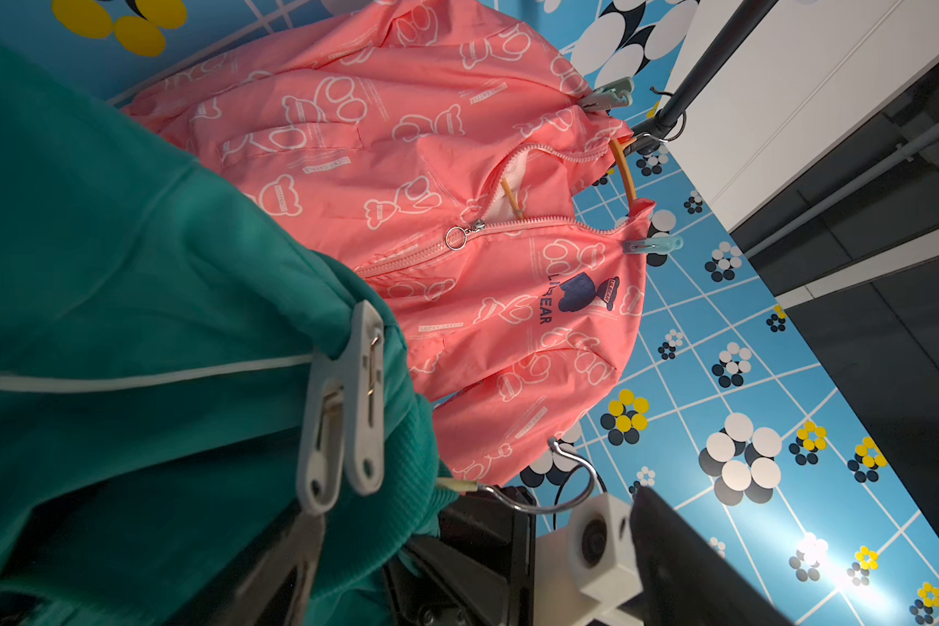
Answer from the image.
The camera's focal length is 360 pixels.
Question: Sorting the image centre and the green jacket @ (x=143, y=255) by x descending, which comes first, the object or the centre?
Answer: the centre

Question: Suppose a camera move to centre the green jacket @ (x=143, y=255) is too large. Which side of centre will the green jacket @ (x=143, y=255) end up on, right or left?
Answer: right

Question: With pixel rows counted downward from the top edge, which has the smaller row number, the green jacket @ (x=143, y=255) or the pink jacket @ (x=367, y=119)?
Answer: the pink jacket

